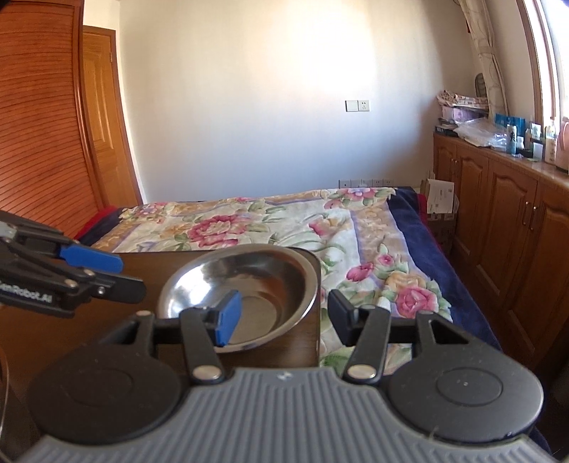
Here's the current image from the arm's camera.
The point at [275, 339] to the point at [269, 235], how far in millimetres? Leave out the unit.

771

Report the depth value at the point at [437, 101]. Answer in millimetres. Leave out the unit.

1512

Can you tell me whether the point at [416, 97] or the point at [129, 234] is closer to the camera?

point at [129, 234]

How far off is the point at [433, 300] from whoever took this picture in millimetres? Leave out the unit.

542

